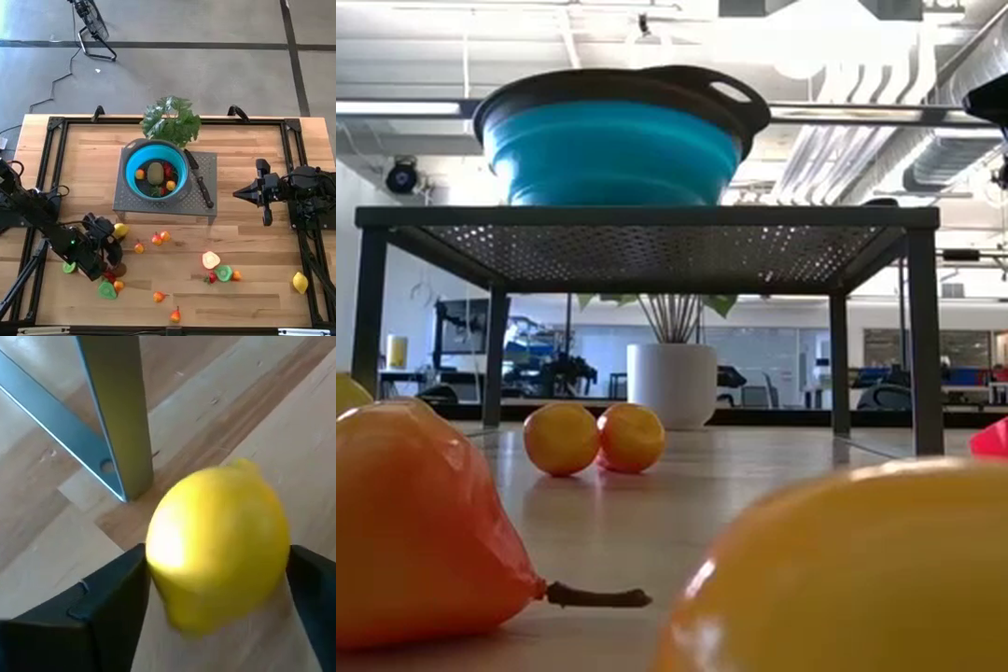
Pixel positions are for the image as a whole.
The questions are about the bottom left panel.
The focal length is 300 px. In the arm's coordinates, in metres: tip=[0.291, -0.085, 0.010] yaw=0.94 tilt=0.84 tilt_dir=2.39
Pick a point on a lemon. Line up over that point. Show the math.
Lemon: pixel (218, 546)
Where the gripper would land: (217, 559)
Offset right in the image ≈ -0.006 m
Offset up in the image ≈ -0.007 m (measured in the arm's xy plane; from this camera angle, the point appears above the landing spot)
Image right, in the arm's axes = (cos(yaw), sin(yaw)) = (cos(0.94), sin(0.94)) = (0.590, 0.808)
Image up, in the arm's axes = (-sin(yaw), cos(yaw)) = (-0.808, 0.590)
Move = offset right × image right + offset up × image up = -0.006 × (0.590, 0.808) + (-0.007) × (-0.808, 0.590) = (0.002, -0.009) m
New position = tip + move = (0.291, -0.085) + (0.002, -0.009) = (0.293, -0.094) m
Length of the move = √(0.002² + (-0.009)²) = 0.009 m
Lined up before moving (within 0.02 m)? 0.009 < 0.02, so yes
